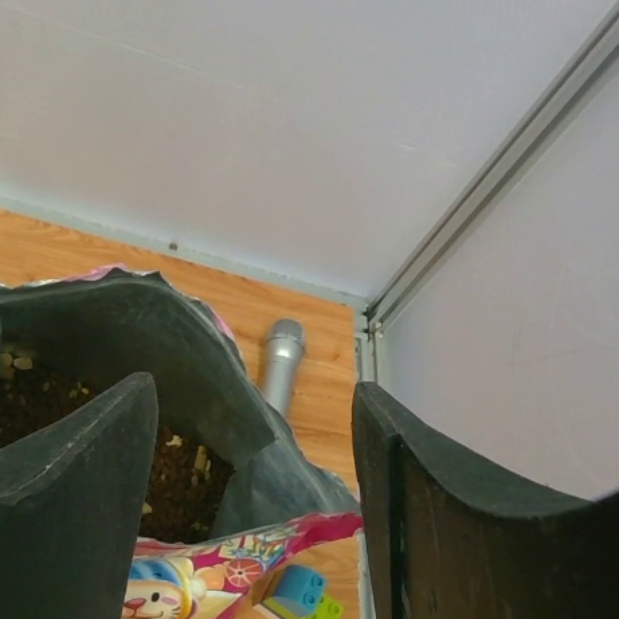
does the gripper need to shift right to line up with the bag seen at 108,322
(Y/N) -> N
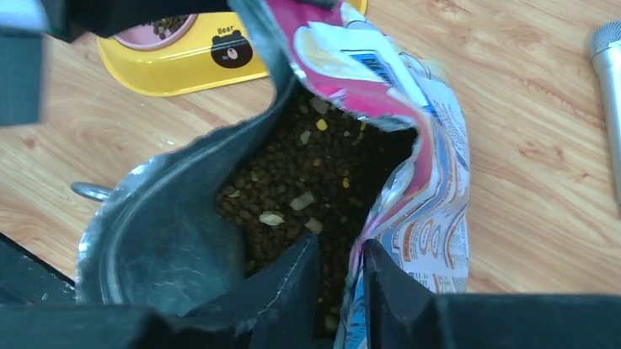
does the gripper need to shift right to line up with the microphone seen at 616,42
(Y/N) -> Y
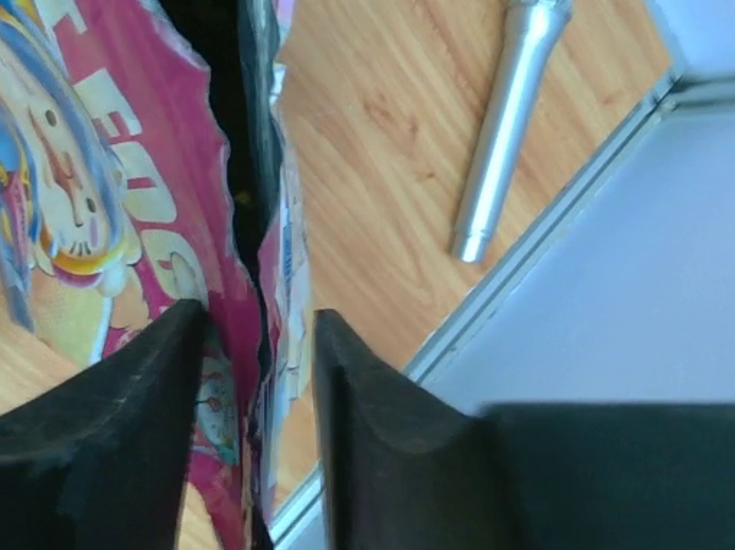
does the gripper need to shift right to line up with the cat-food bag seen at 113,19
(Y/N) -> N
